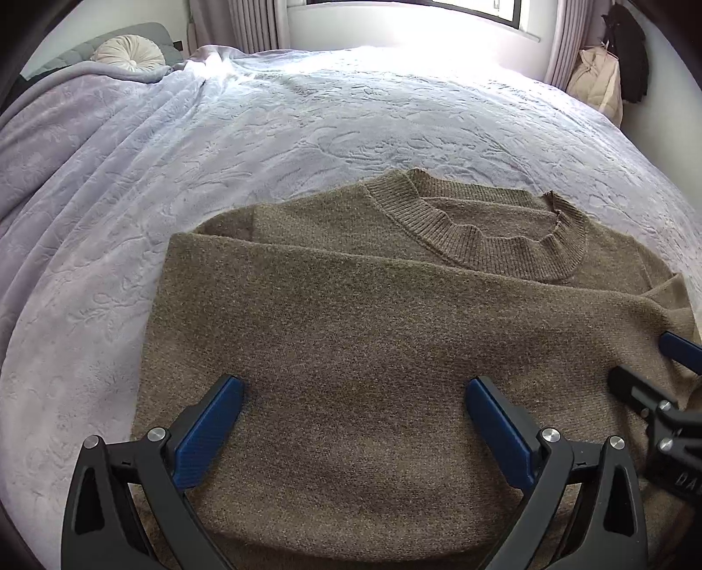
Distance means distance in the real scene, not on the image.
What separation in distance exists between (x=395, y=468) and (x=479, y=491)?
0.117 ft

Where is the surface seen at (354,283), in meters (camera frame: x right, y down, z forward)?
(0.000, -0.008, 0.124)

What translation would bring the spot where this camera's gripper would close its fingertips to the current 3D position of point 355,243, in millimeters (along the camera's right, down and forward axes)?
(1, -65, 13)

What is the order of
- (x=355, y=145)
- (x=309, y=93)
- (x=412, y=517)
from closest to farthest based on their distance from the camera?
(x=412, y=517), (x=355, y=145), (x=309, y=93)

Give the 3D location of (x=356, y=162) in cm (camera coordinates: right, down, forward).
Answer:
(0.3, -11.3, 20.2)

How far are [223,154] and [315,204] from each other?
176mm

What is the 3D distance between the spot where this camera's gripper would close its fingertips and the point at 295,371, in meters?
0.035

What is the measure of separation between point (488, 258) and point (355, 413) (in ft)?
0.355

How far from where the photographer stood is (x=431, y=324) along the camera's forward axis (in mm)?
112

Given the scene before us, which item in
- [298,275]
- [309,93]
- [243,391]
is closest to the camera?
[243,391]

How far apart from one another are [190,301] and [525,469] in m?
0.157

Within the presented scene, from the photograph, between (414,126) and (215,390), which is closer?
(215,390)

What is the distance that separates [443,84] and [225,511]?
0.636 m

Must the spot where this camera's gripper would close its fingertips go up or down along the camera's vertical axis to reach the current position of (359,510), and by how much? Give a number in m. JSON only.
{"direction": "down", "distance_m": 0.041}

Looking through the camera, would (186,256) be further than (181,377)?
Yes

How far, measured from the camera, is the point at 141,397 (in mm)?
98

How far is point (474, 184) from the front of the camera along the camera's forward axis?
17.9 centimetres

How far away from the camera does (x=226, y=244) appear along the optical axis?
137mm

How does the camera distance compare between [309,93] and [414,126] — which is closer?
[414,126]

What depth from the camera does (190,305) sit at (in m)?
0.121

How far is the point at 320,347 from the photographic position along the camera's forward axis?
0.109m

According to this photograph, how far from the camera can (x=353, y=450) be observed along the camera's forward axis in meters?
0.090

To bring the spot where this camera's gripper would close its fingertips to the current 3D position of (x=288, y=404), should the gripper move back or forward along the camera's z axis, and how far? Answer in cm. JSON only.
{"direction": "back", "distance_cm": 3.1}

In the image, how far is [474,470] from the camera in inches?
3.20

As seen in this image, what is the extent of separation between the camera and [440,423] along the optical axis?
3.68 inches

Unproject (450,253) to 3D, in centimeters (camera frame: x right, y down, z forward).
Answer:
(5.2, -2.5, 13.9)

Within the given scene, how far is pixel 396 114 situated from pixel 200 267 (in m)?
0.272
